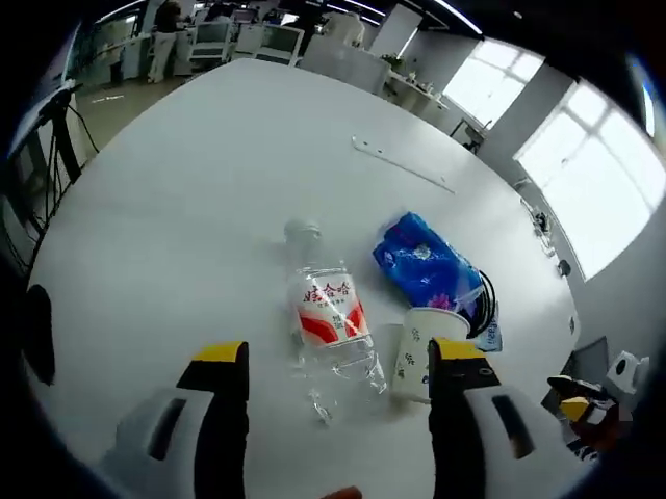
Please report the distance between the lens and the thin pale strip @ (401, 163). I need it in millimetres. 442 millimetres
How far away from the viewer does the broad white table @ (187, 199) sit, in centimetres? 19.9 centimetres
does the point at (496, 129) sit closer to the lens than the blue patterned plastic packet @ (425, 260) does no
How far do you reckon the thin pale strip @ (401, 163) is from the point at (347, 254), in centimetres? 30.0 centimetres
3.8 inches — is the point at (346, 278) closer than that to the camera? no
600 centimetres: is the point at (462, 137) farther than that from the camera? no
